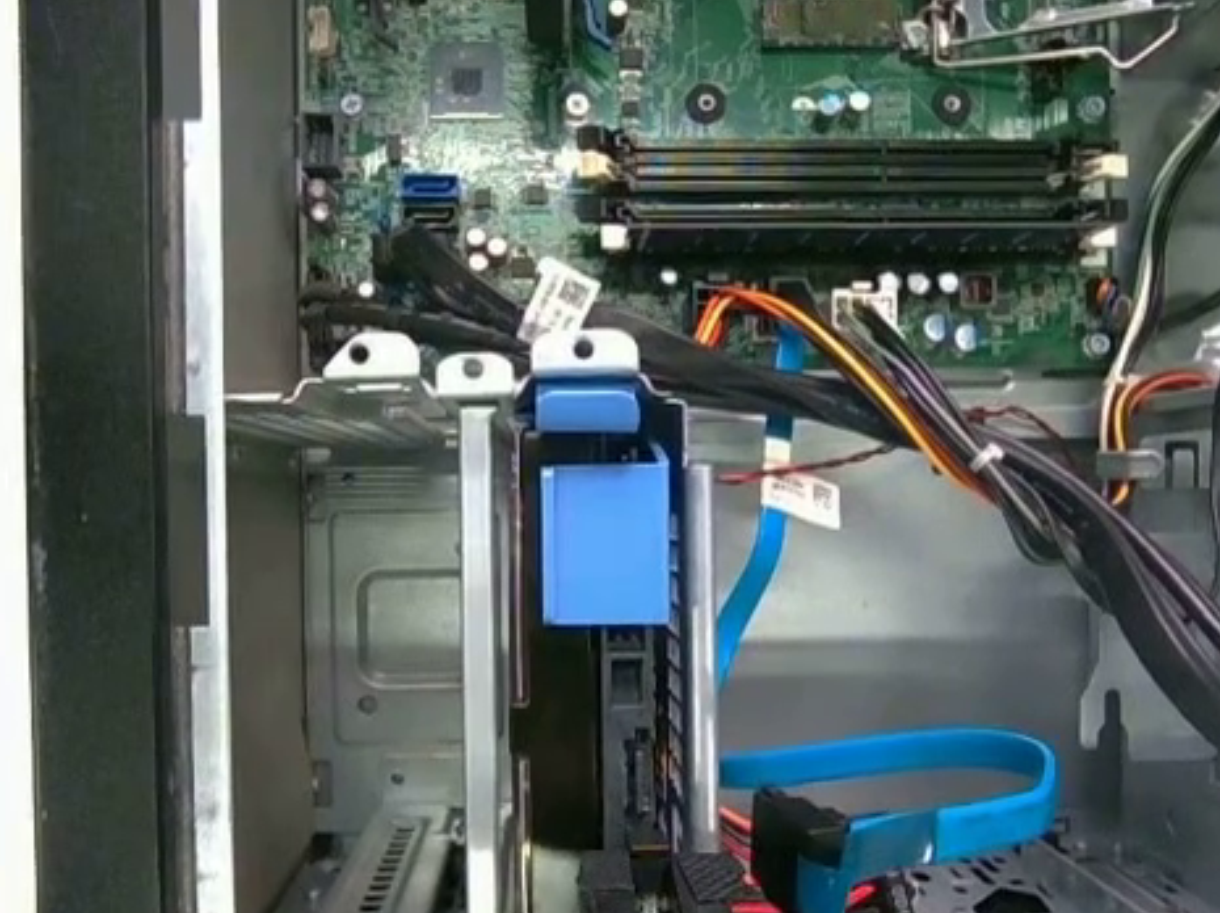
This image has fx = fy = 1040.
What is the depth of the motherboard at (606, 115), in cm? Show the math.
Actual size ~ 24.5 cm
Opposite edges: (303, 115), (1111, 115)
Size in pixels = 1111 - 303 = 808 px
Distance from the camera = focal length * actual size / size in pixels = 1040 * 24.5 / 808 = 31.5 cm
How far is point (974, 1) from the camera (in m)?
0.313
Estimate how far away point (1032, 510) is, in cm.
25.7
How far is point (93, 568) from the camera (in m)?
0.151
